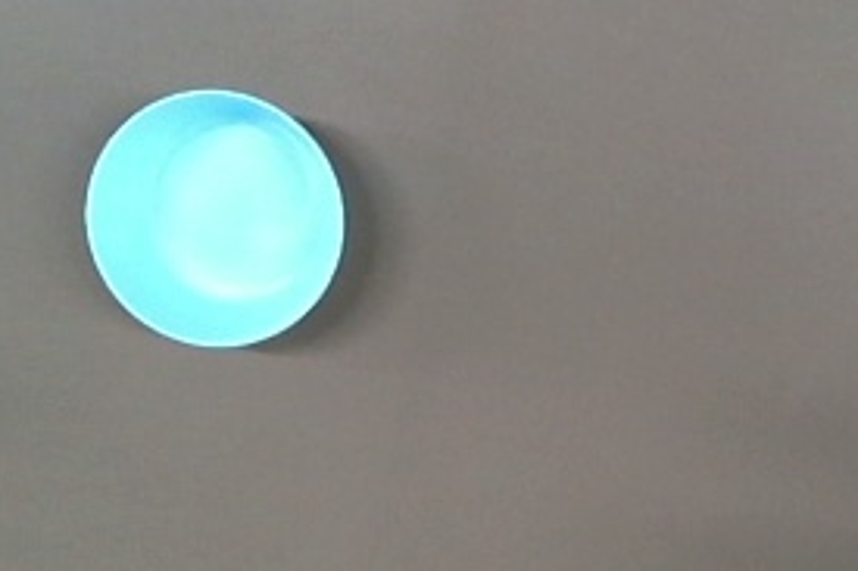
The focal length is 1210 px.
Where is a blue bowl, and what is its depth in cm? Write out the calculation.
Position in the image: (219, 216)
Opposite edges: (85, 219), (347, 219)
Apparent size = 347 - 85 = 262 px
Physical size ≈ 12.2 cm
Distance = focal length * physical size / apparent size = 1210 * 12.2 / 262 = 56.3 cm
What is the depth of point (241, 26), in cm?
58.6
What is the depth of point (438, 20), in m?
0.584
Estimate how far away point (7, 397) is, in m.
0.611
